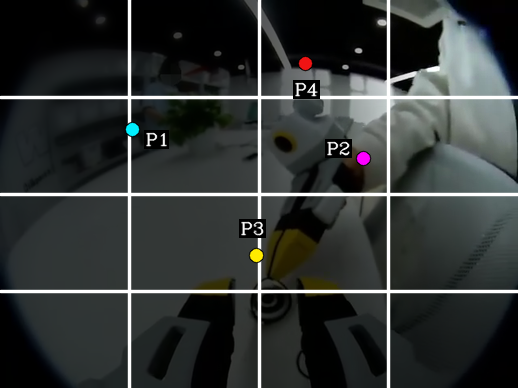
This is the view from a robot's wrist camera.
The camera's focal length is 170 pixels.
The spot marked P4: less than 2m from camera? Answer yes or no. no
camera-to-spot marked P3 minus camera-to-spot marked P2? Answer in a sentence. The gap is 0.04m.
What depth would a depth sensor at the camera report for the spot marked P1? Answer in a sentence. I'd say 2.00m.
